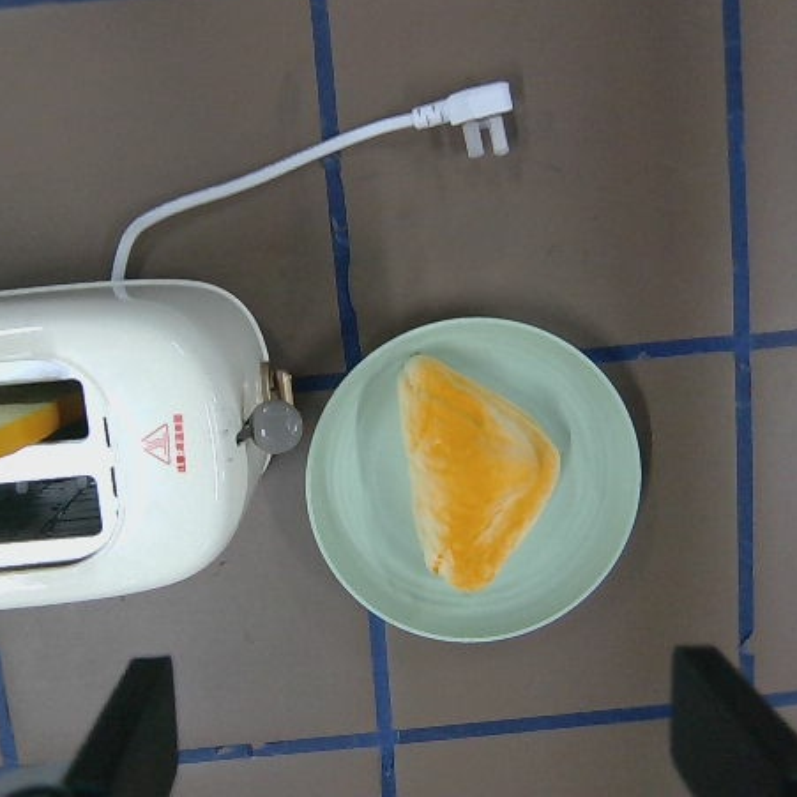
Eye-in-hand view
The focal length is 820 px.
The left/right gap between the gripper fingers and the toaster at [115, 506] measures 12 centimeters to the left.
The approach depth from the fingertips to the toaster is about 19 centimeters.
